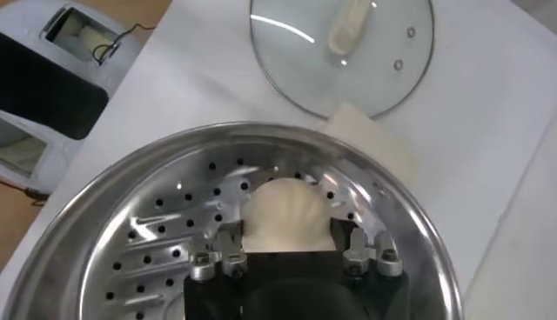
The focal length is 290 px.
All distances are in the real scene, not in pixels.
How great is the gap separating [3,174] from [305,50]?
98.9 cm

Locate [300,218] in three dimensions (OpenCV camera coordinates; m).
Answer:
(0.015, 0.043, 0.224)

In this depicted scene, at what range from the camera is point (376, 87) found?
16.06 inches

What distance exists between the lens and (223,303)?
0.13 meters

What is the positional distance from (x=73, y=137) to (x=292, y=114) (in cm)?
76.2

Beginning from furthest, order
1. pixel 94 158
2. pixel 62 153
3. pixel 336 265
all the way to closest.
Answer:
pixel 62 153
pixel 94 158
pixel 336 265

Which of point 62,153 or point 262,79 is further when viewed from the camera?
point 62,153

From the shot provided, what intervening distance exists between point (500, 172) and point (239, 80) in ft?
1.33

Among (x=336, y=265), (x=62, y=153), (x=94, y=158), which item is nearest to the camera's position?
(x=336, y=265)

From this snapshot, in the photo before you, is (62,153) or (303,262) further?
(62,153)

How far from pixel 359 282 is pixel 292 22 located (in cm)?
36.5

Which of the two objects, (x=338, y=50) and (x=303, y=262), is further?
(x=338, y=50)

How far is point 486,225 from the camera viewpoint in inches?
16.42

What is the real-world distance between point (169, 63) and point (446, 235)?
1.498 feet

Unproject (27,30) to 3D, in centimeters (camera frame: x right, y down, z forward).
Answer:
(-73.8, -38.7, 83.3)

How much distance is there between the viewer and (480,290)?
420 millimetres

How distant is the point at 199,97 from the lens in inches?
15.43

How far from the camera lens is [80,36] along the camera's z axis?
91.1 cm

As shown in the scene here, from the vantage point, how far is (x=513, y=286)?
42.2cm

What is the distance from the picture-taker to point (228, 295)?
13.3 centimetres

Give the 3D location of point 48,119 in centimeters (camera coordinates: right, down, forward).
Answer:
(-62.9, -11.8, 77.1)

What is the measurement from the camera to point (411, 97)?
0.42 metres

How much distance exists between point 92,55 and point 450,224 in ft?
3.52
